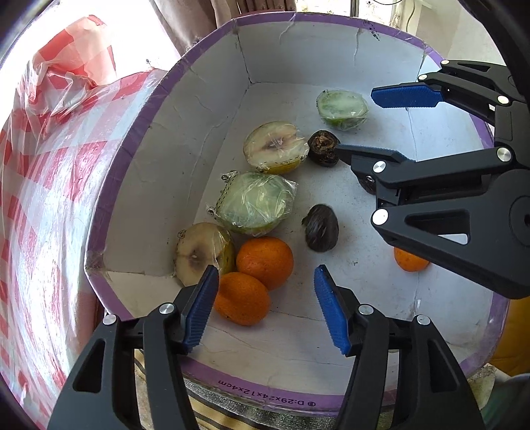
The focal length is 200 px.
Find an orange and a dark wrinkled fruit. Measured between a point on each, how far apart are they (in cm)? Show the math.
Orange: at (265, 259), depth: about 14.7 cm
Dark wrinkled fruit: at (321, 223), depth: about 15.7 cm
Gap across the image: about 5.1 cm
Depth gap = 15.7 - 14.7 = 1.0 cm
Total distance = sqrt(gap across the image^2 + depth gap^2) = sqrt(5.1^2 + 1.0^2) = 5.2 cm
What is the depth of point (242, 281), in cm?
13.0
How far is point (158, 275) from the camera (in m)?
0.158
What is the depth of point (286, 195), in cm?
16.3
